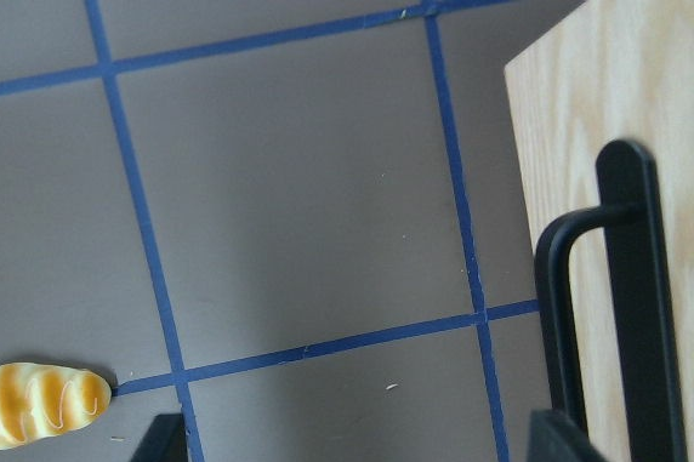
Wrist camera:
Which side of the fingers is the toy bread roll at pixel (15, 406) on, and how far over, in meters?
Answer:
left by 0.227 m
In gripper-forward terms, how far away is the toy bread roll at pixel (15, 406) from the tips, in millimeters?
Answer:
218 mm
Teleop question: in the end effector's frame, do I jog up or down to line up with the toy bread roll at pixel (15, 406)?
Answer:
down
